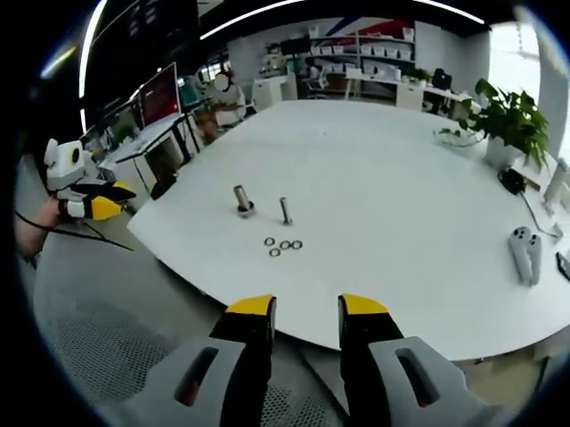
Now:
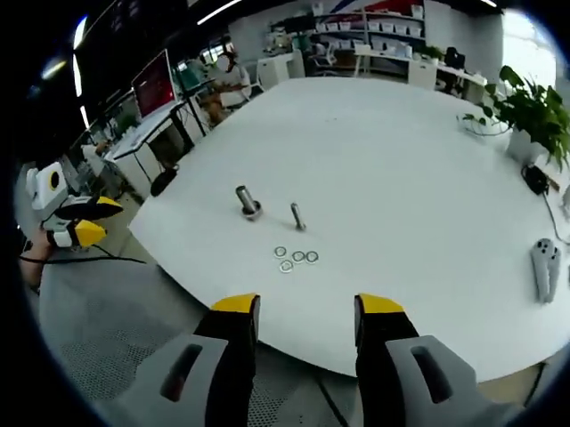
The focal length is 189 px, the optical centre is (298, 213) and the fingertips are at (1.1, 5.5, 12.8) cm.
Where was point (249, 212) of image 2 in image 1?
[244, 209]
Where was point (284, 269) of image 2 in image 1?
[273, 255]
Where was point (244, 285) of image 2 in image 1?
[236, 269]
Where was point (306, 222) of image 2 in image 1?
[293, 218]
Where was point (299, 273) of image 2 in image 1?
[286, 258]
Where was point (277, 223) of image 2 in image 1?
[268, 220]
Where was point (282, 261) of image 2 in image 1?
[271, 249]
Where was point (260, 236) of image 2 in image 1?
[252, 230]
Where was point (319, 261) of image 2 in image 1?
[303, 248]
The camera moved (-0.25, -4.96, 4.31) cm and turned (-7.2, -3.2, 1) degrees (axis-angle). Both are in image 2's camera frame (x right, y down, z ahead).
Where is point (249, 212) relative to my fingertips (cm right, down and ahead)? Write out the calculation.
Same point in image 1: (244, 209)
Lens distortion: small
With the camera's turn undone = (244, 209) rotated by (7.2, 3.2, -1) degrees = (255, 186)
Disparity in y = 186 - 212 = -26 px
Pixels from centre = 186 - 213 = -27 px
Depth = (focal length × move down - pixels from centre × move ahead) / disparity = (189 × (-4.96) - (-27) × 4.31) / (-26) = (-937.44 - (-116.37)) / (-26) = -821.07 / (-26) = 31.6 cm
Right of the camera = (x - centre x) × depth / focal length = (249 - 298) × 31.6 / 189 = -8.2 cm
Down from the camera = (y - centre y) × depth / focal length = (212 - 213) × 31.6 / 189 = -0.2 cm
From the fingertips = (right, down, depth) - fingertips = (-8.2, -0.2, 31.6) - (1.1, 5.5, 12.8) = (-9.3, -5.7, 18.8) cm
Between the fingers? no
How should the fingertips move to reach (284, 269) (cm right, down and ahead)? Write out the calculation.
Same point in image 1: (273, 255)
Lens distortion: small
With the camera's turn undone = (273, 255) rotated by (7.2, 3.2, -1) degrees = (285, 231)
Disparity in y = 231 - 269 = -38 px
Pixels from centre = 231 - 213 = 18 px
Depth = (focal length × move down - pixels from centre × move ahead) / disparity = (189 × (-4.96) - 18 × 4.31) / (-38) = (-937.44 - 77.58) / (-38) = -1015.02 / (-38) = 26.7 cm
Right of the camera ≈ -1.9 cm
Down from the camera ≈ 8.2 cm
From the fingertips = (right, down, depth) - fingertips = (-1.9, 8.2, 26.7) - (1.1, 5.5, 12.8) = (-3.0, 2.7, 13.9) cm
Between the fingers? no
